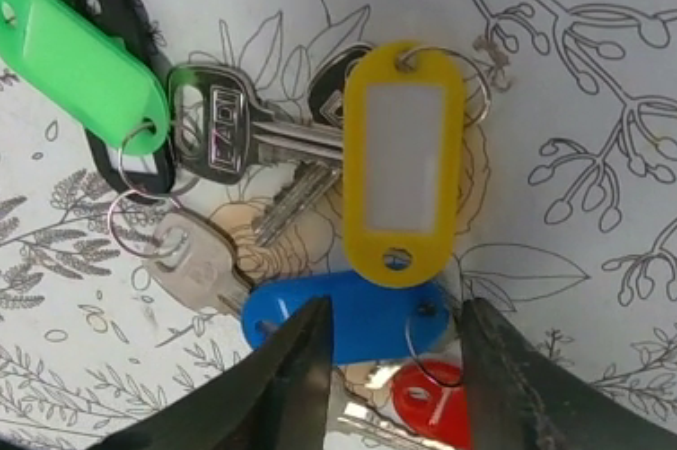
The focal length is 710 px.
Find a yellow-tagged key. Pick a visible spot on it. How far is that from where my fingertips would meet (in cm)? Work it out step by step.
Where the fingertips would meet: pixel (398, 311), depth: about 14.9 cm
Yellow-tagged key: pixel (404, 94), depth: about 12.6 cm
Forward = object depth - fingertip depth = 12.6 - 14.9 = -2.3 cm
Right of the fingertips: about 0.1 cm
Down from the fingertips: about -4.2 cm
Total distance = sqrt(forward^2 + right^2 + down^2) = sqrt((-2.3)^2 + 0.1^2 + (-4.2)^2) = 4.8 cm
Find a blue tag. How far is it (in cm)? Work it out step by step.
Pixel: (378, 318)
Opposite edges: (344, 271), (344, 363)
Size in pixels = 363 - 271 = 92 px
Actual size: about 2.1 cm
Distance = focal length * actual size / size in pixels = 710 * 2.1 / 92 = 16.2 cm
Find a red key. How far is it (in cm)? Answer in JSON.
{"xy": [433, 407], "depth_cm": 16.5}
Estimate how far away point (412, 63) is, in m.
0.12
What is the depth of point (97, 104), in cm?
14.4
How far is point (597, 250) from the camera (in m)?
0.14
